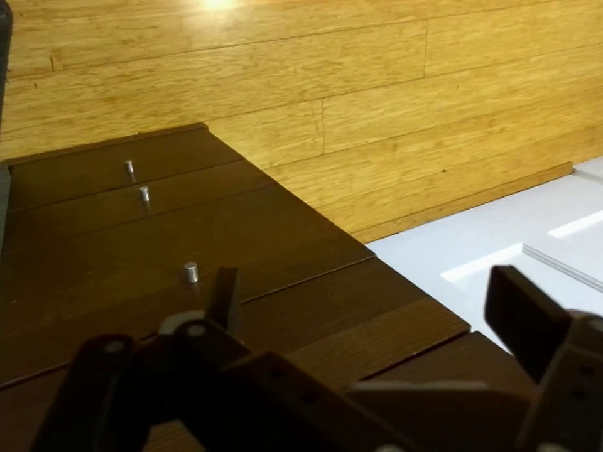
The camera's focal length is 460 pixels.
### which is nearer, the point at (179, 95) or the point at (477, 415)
The point at (477, 415)

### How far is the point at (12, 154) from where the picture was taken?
75.8 cm

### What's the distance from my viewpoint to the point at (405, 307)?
37.9 cm

